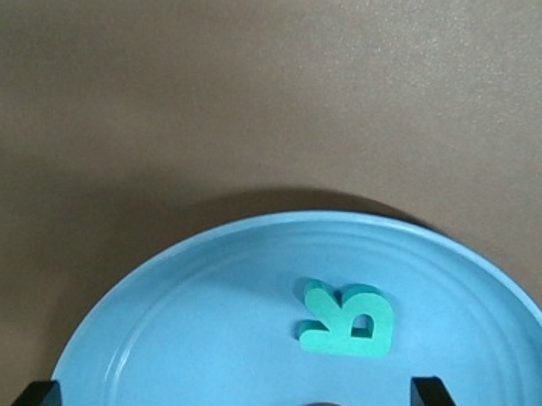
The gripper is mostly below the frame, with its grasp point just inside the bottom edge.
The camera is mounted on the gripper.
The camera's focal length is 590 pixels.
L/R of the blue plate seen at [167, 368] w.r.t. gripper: Left.
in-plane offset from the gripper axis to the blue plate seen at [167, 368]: 3.0 cm to the left, 2.1 cm down.
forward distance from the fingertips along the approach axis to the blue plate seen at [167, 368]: 5.7 cm.
